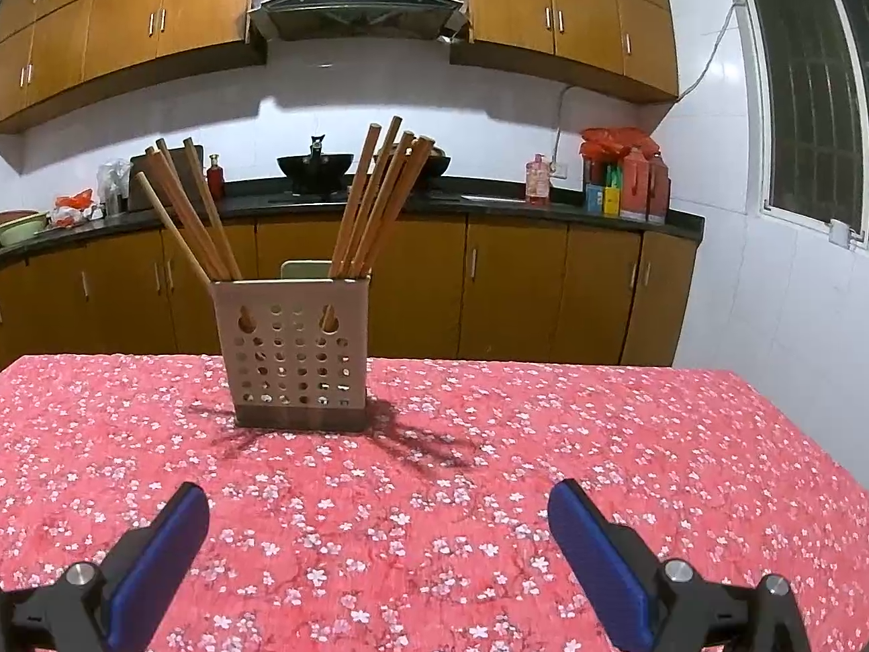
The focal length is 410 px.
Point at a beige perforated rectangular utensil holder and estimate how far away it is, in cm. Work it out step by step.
Location: (293, 374)
Edges: (222, 353), (366, 355)
Apparent span = sqrt((366 - 222)^2 + (355 - 353)^2) = 144 px
Physical span: about 12.8 cm
Distance from the camera = focal length * physical span / apparent span = 410 * 12.8 / 144 = 36.4 cm
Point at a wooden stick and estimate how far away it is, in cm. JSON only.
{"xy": [222, 238], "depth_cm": 29.6}
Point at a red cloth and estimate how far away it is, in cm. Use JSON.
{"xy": [383, 581], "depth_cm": 23.3}
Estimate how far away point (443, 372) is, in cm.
49.5
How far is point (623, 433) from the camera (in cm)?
37.8
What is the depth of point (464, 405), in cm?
42.6
